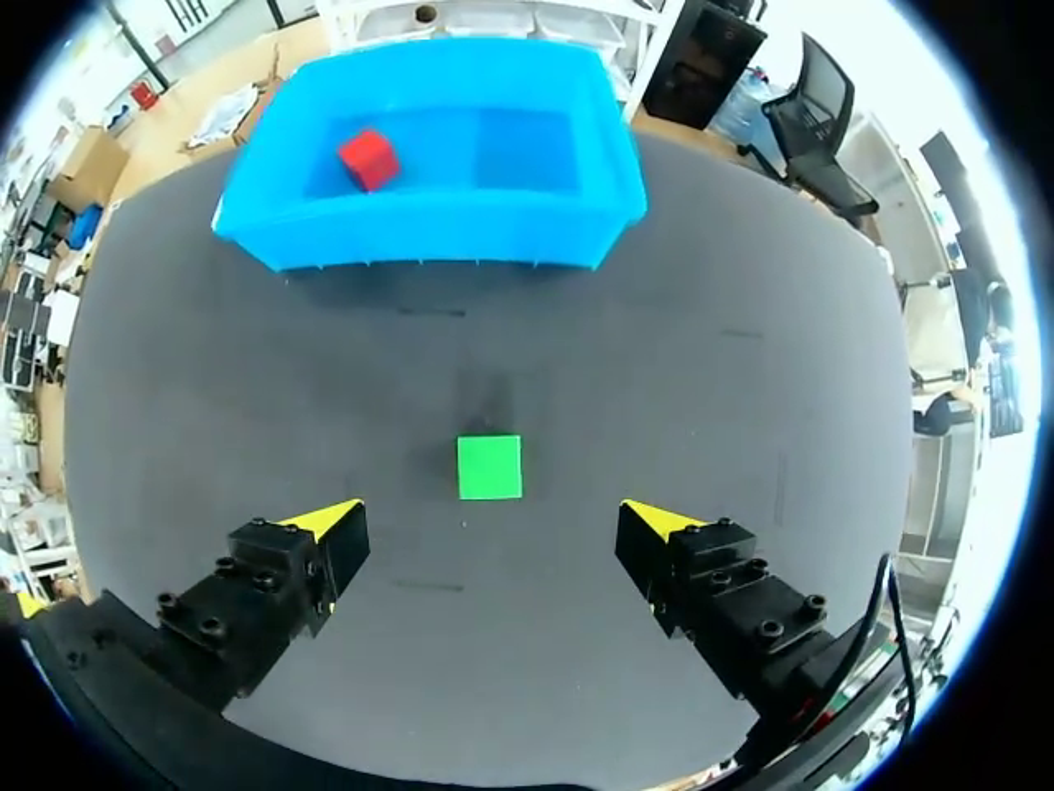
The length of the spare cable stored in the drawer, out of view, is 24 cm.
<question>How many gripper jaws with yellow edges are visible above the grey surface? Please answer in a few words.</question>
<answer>Two gripper jaws.</answer>
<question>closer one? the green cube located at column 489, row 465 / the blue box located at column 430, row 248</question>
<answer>The green cube</answer>
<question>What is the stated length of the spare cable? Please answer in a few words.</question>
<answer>24 cm.</answer>
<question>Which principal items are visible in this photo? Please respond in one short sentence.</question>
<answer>The photo shows a green cube, a red cube, a blue bin, a grey work surface, a black chair and two gripper jaws.</answer>
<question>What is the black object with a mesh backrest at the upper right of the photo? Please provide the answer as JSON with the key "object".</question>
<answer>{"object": "office chair"}</answer>
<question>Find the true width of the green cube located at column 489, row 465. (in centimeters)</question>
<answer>2.9 centimetres</answer>
